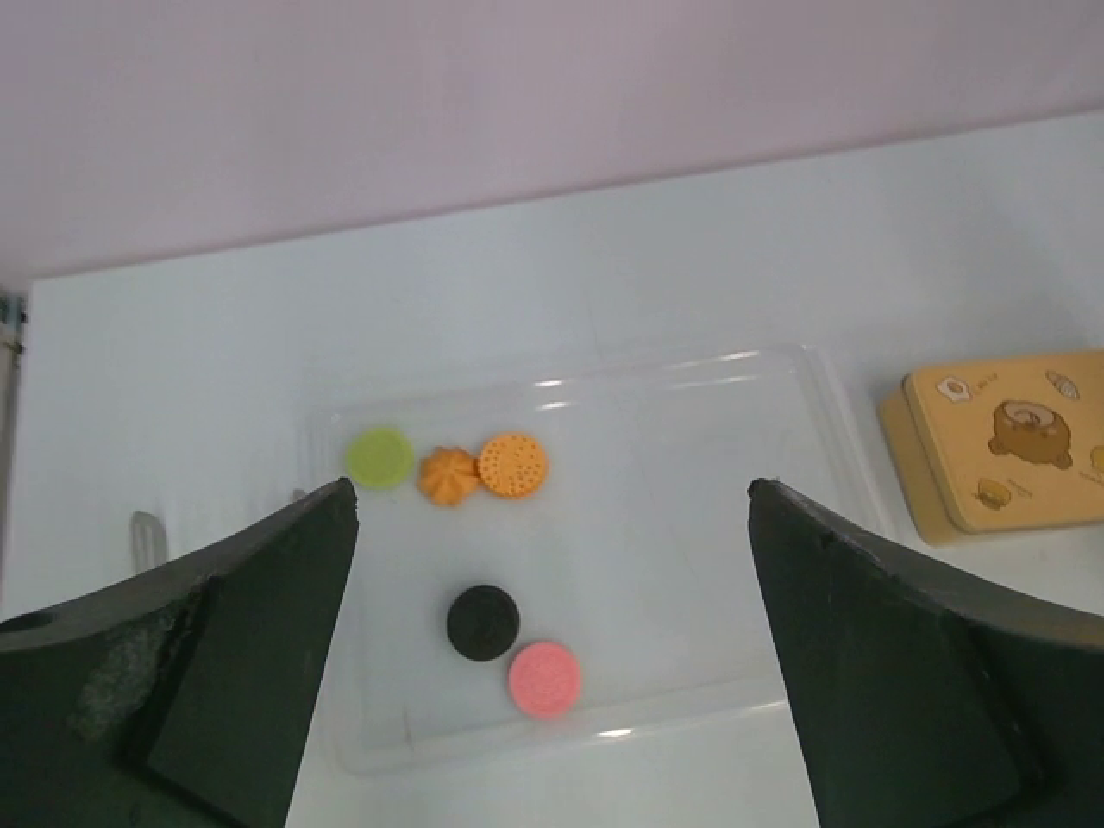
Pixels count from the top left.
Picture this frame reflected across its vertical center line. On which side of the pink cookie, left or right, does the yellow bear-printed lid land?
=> Left
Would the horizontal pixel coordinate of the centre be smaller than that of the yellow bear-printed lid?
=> Yes
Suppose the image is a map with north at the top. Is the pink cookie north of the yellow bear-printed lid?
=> No
